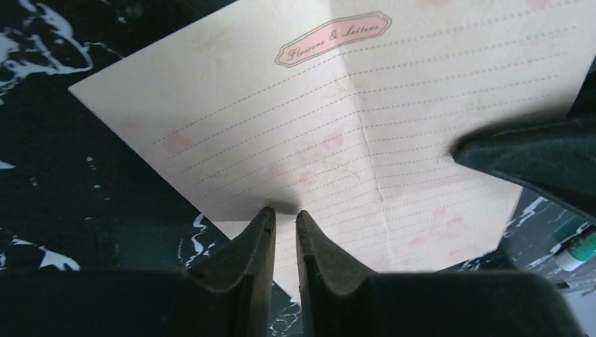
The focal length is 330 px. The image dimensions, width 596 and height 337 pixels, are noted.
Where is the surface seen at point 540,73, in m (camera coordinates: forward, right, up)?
(0.132, 0.096, 0.038)

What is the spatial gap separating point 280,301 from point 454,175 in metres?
0.139

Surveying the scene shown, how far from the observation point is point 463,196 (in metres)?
0.190

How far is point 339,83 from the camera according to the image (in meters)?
0.107

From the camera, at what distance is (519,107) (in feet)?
0.457

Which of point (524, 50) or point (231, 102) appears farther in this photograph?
point (524, 50)

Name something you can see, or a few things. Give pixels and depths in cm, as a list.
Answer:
- letter (367, 119): 12.3 cm

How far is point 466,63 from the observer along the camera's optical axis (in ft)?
0.389

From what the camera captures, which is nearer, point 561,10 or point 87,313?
point 87,313

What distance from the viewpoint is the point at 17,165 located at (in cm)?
9.4

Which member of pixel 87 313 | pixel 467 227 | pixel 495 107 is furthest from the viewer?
pixel 467 227

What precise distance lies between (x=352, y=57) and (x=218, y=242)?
10.2cm

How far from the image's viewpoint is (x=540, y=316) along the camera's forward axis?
0.031 metres

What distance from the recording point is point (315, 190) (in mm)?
145

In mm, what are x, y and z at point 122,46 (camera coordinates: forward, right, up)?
(81, -44, 31)

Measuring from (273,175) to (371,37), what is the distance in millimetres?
61

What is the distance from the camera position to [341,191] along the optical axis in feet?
0.496

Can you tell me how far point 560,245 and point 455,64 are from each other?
0.349 metres
